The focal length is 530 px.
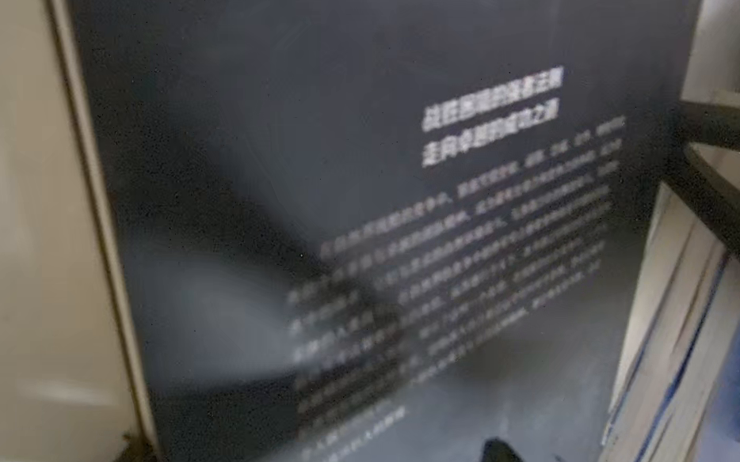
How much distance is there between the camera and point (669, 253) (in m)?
0.200

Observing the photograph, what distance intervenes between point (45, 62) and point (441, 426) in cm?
12.5

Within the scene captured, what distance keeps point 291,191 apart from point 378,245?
0.025 metres

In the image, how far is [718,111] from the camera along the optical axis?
15.9cm

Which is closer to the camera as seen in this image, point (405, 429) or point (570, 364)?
point (405, 429)

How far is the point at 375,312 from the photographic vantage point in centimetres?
11.5

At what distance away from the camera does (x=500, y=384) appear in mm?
159

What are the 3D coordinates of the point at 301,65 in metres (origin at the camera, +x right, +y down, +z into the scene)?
(-0.011, -0.025, 0.081)

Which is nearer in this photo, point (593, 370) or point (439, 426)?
point (439, 426)

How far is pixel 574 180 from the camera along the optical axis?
5.52 inches

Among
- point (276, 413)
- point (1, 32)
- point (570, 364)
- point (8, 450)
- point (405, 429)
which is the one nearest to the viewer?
point (1, 32)

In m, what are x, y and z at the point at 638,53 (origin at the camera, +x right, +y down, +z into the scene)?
(0.067, -0.043, 0.137)

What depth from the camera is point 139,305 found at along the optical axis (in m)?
0.081

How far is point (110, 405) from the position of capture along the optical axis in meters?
0.087

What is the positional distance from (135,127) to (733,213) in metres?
0.173

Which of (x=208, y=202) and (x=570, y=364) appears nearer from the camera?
(x=208, y=202)

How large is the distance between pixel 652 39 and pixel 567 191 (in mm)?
42

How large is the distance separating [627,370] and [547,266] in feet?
0.293

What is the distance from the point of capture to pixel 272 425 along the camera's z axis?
110 millimetres

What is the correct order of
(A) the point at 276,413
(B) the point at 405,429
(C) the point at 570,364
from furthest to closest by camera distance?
(C) the point at 570,364
(B) the point at 405,429
(A) the point at 276,413

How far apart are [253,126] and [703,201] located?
151 millimetres

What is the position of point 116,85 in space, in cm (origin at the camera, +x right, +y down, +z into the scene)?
(-3.4, -1.8, 6.6)

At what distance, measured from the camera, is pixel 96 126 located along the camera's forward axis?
0.220 feet
